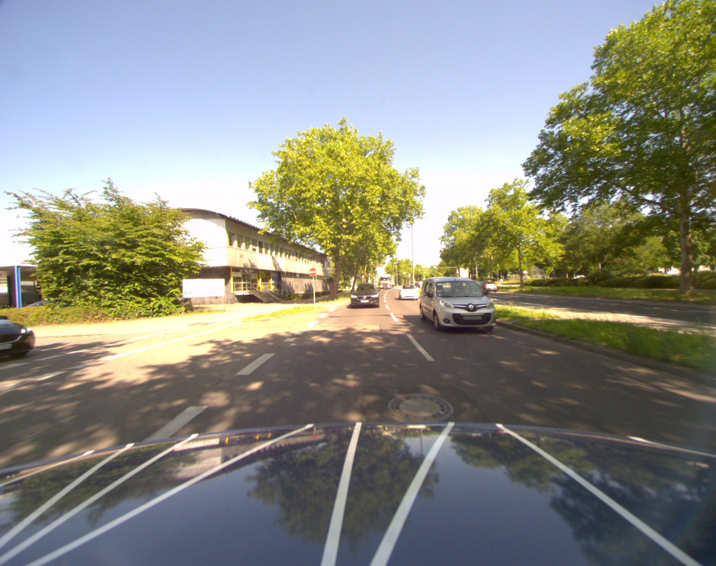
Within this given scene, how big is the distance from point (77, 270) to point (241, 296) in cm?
1498

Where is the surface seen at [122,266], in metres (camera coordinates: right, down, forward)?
(-14.01, -0.98, 16.32)

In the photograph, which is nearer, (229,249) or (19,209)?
(19,209)

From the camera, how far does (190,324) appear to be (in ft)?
45.3

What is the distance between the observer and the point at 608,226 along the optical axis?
34061 mm

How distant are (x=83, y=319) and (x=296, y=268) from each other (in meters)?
29.9

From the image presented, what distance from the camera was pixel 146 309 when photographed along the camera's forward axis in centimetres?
1704

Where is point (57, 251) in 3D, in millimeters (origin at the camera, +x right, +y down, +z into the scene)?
(-17376, -1814, 15917)

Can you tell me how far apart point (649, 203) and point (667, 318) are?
18808 millimetres

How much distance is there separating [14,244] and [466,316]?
80.9ft

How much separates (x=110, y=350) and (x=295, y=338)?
5.40m

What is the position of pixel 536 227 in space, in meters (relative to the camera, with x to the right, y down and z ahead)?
(21.20, -6.61, 32.42)

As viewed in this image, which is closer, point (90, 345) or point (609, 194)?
point (90, 345)

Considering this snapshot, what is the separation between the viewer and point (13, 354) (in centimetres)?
668

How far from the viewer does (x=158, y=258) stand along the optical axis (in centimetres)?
1769

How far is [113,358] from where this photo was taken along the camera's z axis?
7.05 m

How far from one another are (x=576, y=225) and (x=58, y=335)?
2020 inches

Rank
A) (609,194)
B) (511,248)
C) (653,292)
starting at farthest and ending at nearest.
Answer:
1. (511,248)
2. (609,194)
3. (653,292)

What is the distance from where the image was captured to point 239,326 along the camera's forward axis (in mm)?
12462

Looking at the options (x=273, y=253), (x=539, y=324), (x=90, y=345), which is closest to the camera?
(x=539, y=324)

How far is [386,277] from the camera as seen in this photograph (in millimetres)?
71129

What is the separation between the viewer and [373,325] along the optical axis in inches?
378
